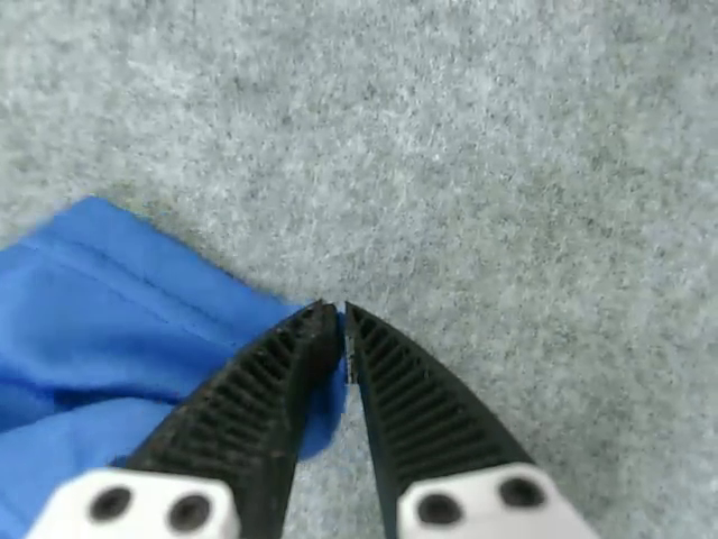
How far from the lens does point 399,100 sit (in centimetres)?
14.1

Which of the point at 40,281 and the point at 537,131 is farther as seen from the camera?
the point at 537,131

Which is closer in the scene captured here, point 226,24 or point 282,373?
point 282,373

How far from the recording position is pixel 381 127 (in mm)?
141

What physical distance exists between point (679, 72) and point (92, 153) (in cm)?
16.6

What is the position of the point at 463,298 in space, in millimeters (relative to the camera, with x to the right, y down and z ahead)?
(32, 11, 148)

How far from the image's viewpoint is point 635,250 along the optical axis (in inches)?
5.99

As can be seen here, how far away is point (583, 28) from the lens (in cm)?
14.4

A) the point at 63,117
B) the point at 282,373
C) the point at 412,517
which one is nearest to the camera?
the point at 412,517

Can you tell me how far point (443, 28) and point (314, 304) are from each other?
83mm

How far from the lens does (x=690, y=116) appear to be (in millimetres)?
150

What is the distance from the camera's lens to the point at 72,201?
0.13 meters

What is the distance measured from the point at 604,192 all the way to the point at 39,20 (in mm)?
160

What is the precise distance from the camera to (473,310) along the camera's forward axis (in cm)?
14.8

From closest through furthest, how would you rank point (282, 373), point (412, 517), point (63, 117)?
point (412, 517), point (282, 373), point (63, 117)

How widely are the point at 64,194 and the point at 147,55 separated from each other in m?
0.04

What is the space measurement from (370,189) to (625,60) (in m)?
0.08

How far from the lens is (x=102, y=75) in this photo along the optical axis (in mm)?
132

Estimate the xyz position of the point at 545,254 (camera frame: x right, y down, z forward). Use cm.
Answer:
(5.6, -0.2, 14.9)

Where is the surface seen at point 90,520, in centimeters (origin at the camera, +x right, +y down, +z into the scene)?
(-3.7, 3.6, 7.1)

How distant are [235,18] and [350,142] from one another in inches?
1.72

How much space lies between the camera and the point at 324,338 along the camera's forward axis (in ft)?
0.40

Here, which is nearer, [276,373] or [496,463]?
[496,463]
